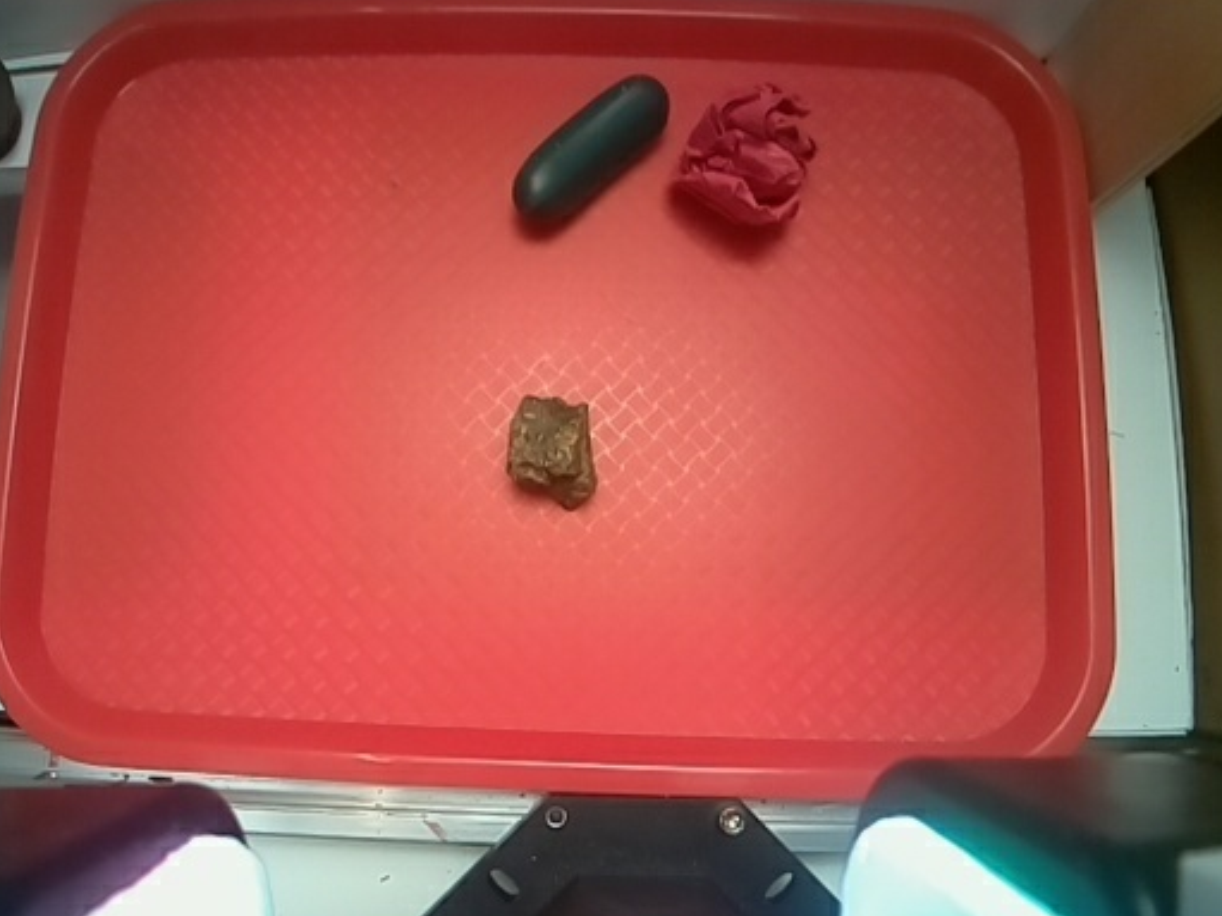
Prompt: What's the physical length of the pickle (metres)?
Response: approx. 0.074 meters

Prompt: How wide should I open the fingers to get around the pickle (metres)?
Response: approx. 0.028 meters

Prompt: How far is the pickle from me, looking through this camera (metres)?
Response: approx. 0.295 meters

